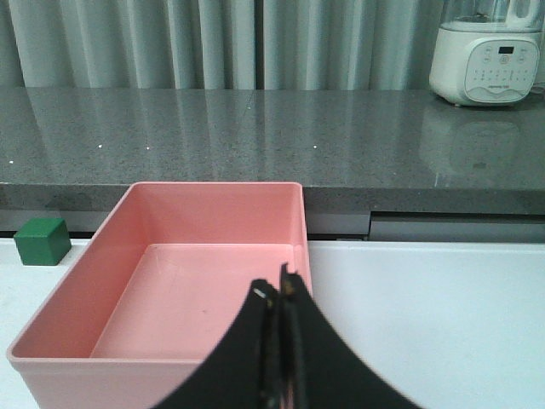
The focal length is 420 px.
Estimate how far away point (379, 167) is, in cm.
66.8
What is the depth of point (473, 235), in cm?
64.1
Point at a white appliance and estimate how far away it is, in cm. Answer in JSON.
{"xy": [485, 64], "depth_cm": 89.6}
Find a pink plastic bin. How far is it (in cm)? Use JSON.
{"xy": [154, 291], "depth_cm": 53.5}
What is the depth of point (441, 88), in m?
0.984
